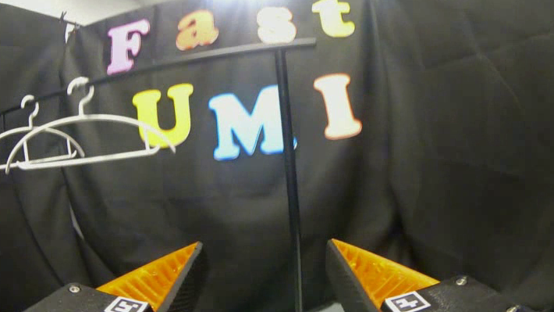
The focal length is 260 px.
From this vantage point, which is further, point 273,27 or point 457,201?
point 273,27

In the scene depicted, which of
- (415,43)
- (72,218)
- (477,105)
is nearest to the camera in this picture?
(477,105)

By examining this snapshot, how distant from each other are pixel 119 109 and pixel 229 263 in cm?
95.1

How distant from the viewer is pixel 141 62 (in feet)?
3.297

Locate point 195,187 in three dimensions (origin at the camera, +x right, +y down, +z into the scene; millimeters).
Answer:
(-338, 153, 998)

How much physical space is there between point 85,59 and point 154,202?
39.03 inches

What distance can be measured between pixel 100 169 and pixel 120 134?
222 millimetres

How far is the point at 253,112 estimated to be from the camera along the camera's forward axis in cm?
99.4

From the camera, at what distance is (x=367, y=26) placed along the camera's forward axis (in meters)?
0.971

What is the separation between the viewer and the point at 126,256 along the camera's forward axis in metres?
0.996

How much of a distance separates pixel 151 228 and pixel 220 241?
0.330m

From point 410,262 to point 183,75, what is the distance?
1.336 meters

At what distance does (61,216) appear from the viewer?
88.5 cm

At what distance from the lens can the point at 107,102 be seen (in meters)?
1.004

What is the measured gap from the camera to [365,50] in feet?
3.204

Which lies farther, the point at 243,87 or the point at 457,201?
the point at 243,87

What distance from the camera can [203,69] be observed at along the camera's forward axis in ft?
3.294

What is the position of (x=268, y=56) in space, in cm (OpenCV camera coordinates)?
(-3.2, -47.9, 99.2)

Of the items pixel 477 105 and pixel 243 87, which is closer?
pixel 477 105

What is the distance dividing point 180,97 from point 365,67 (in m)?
0.828

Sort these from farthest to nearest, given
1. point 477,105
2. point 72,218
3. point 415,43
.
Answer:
point 72,218 > point 415,43 > point 477,105

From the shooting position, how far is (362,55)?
0.972 m

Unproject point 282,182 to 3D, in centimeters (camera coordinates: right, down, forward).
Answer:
(2.1, 12.1, 99.2)
